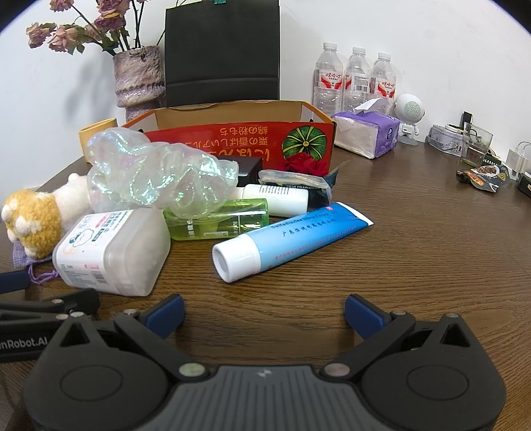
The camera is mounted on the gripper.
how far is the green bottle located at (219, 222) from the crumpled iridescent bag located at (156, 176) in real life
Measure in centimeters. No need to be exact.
6 cm
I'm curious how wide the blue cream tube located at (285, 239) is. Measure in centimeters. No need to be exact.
3 cm
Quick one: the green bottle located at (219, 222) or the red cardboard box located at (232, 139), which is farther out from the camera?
The red cardboard box
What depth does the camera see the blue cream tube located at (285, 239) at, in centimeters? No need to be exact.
17 cm
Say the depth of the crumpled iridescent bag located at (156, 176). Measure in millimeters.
151 mm
